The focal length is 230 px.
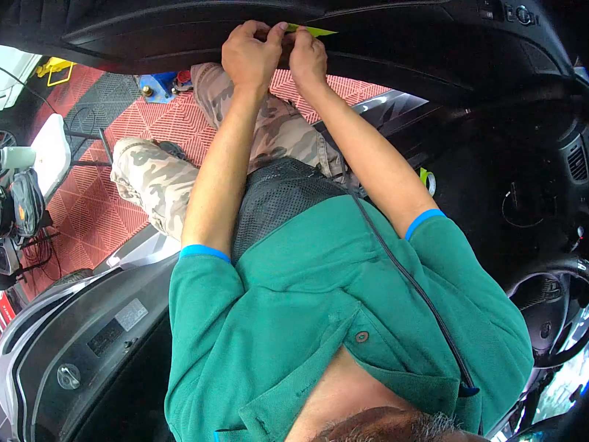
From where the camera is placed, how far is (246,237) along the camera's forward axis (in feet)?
1.00

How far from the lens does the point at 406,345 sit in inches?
5.95

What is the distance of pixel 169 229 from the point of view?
39.8cm

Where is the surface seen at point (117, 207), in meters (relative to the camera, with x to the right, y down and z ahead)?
(-0.902, -0.074, 0.894)

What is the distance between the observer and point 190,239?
0.903 feet

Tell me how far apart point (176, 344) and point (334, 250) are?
8.82 inches

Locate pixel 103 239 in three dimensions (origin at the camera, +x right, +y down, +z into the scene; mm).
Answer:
(-1046, 98, 907)

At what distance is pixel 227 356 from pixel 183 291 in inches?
3.89

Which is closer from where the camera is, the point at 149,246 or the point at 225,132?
the point at 225,132

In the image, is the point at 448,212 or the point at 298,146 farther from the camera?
the point at 448,212

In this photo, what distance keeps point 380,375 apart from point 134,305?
0.51 metres

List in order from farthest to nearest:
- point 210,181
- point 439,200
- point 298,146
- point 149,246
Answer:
point 439,200 > point 149,246 > point 298,146 > point 210,181

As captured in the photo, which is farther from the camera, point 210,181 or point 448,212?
point 448,212

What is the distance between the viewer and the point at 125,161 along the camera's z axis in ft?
1.26

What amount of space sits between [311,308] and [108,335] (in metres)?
0.42

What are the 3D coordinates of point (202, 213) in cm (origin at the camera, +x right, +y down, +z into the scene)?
(-11.9, -1.0, 27.7)

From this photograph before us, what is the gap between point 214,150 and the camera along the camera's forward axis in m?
0.29

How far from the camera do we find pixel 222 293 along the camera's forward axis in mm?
238

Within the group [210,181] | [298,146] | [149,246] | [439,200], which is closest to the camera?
[210,181]

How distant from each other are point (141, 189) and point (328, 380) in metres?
0.47

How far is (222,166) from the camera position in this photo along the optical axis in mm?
285

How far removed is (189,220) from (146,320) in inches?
12.40

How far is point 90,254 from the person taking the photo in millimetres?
913
